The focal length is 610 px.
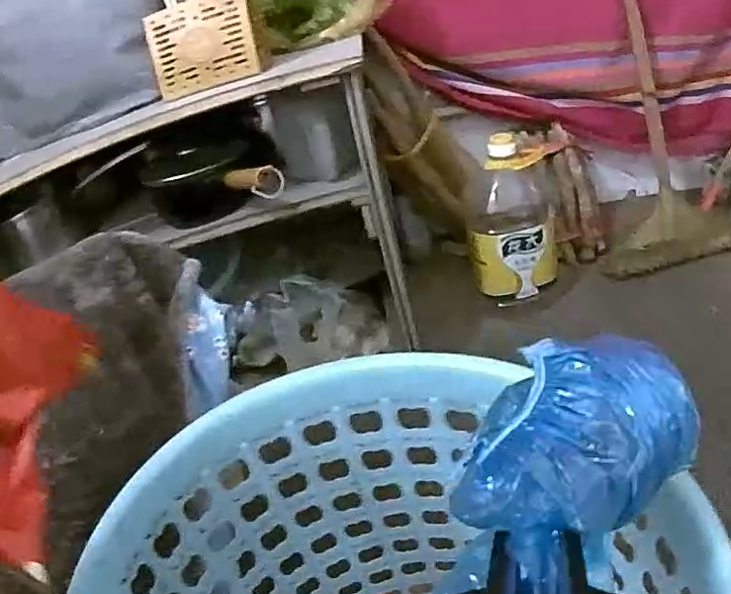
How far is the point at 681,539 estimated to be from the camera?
7.09 inches

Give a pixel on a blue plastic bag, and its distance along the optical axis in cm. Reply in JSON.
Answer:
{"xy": [591, 432], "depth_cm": 10.7}

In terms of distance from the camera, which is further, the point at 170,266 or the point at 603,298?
the point at 603,298

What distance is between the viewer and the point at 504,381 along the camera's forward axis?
9.95 inches

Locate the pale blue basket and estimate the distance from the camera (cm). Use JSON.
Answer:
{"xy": [294, 531], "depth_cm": 30.6}

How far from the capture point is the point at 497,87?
1190mm

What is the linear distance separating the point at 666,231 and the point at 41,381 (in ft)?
3.834

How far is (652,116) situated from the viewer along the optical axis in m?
1.139

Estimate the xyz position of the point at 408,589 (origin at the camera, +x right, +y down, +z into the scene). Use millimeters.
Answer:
(20, 179, 347)

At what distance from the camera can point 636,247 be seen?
1.163 meters

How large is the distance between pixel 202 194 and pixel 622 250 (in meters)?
0.820

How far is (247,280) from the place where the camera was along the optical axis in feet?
3.620

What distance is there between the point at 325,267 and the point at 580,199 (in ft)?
1.745

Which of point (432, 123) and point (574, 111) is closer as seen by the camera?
point (432, 123)

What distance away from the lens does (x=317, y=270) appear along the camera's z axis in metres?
1.115

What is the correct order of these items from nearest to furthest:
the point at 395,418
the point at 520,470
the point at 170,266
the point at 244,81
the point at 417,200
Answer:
the point at 520,470
the point at 395,418
the point at 170,266
the point at 244,81
the point at 417,200

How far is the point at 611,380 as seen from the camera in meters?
0.117

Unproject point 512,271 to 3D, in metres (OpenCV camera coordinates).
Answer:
(0.262, -0.047, 1.073)

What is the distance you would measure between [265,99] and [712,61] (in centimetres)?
95.0
